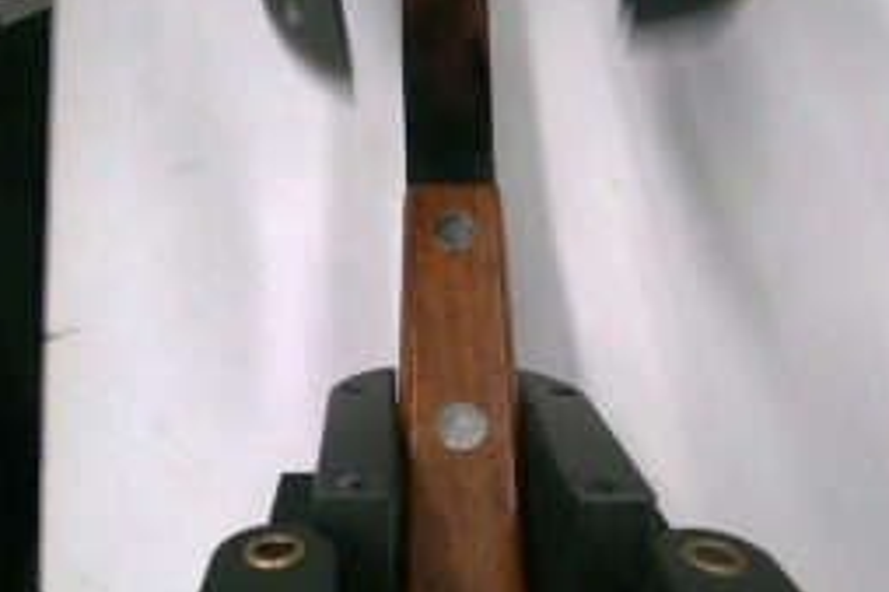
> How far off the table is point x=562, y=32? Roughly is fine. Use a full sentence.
Measured up from the table, point x=562, y=32 is at 0 centimetres.
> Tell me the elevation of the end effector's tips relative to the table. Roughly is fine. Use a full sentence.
To bring its tips level with the table, the hand must descend 2 centimetres.
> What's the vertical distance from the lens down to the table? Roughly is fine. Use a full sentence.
The camera is 13 centimetres above the table.
